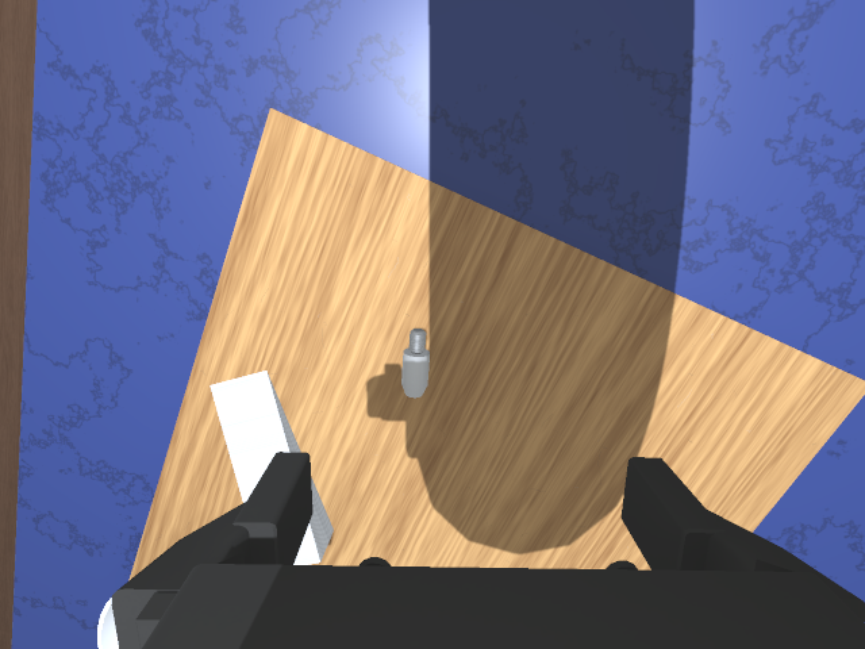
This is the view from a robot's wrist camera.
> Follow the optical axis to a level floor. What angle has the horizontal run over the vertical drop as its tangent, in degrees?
18 degrees
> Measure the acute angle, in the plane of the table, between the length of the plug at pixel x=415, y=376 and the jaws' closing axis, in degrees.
87 degrees
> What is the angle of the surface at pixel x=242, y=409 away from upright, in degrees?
76 degrees
